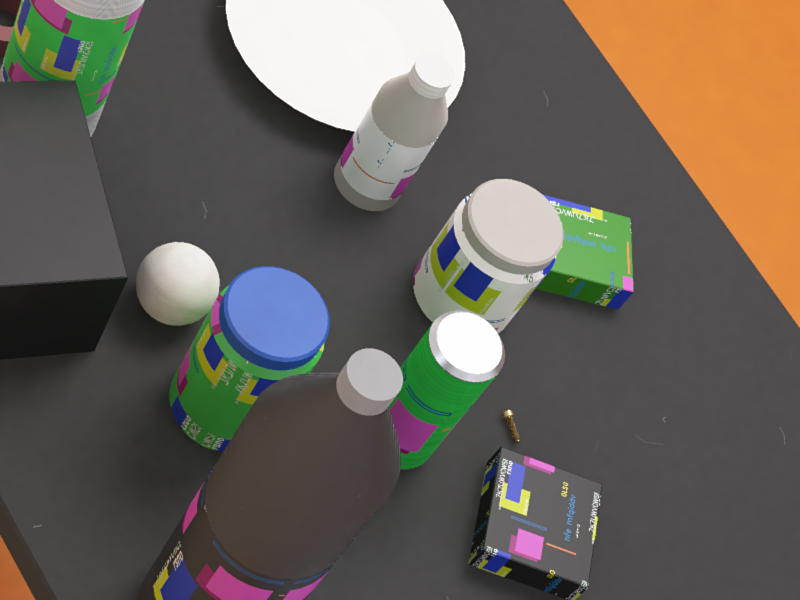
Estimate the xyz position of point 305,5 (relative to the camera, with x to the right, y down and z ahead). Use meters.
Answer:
(-0.075, -0.235, 1.467)

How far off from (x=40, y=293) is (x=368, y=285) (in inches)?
11.24

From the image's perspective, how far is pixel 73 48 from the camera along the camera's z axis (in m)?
1.213

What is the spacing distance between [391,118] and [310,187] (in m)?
0.103

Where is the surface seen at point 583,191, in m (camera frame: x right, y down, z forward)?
(0.147, -0.087, 1.476)

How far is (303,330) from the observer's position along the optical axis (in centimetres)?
114.9

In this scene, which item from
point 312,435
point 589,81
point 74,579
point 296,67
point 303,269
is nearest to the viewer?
point 312,435

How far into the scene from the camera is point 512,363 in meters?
1.359

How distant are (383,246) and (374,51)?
18.5 centimetres

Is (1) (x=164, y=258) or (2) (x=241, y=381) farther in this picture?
(1) (x=164, y=258)

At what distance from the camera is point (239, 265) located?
1.316 m

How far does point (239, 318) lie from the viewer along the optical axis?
113.7 cm

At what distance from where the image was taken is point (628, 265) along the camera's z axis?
141.4 centimetres

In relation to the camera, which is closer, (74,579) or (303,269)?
(74,579)

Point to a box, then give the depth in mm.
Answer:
(592, 256), 1405 mm

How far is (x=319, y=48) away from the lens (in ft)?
4.751

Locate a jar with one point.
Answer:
(247,351)

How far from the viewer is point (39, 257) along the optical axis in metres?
1.144

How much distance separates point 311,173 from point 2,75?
0.242 metres
